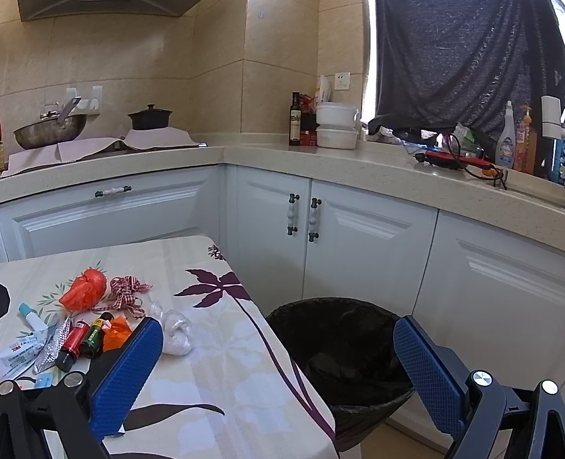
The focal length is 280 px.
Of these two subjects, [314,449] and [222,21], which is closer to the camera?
[314,449]

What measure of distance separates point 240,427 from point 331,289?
0.581 m

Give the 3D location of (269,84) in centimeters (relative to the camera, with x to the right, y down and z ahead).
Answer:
(-5.4, -62.1, 108.9)

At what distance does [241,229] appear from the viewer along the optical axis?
39.38 inches

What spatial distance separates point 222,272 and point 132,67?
1.237 metres

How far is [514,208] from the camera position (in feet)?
1.171

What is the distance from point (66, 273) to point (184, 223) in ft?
1.804

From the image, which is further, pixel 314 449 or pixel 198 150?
pixel 198 150

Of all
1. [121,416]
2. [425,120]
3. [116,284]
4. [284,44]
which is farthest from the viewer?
[284,44]

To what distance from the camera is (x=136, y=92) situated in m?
1.131

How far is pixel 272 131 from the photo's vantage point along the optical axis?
1.168 meters

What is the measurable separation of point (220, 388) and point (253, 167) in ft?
2.404

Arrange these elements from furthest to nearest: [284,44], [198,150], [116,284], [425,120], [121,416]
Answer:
1. [284,44]
2. [425,120]
3. [198,150]
4. [116,284]
5. [121,416]

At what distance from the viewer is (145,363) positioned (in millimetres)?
91

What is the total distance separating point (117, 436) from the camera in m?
0.161

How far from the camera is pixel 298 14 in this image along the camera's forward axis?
106.8 centimetres

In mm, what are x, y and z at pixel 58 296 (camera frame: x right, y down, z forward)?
(-362, 104, 338)

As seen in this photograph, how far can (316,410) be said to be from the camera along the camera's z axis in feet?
0.708

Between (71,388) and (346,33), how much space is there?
4.814 ft

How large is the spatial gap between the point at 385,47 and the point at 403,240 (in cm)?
101.9

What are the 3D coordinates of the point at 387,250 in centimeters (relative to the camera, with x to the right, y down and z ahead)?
(23.7, 4.5, 60.6)

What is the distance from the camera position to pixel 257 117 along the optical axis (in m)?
1.099

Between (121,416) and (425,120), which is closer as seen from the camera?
(121,416)
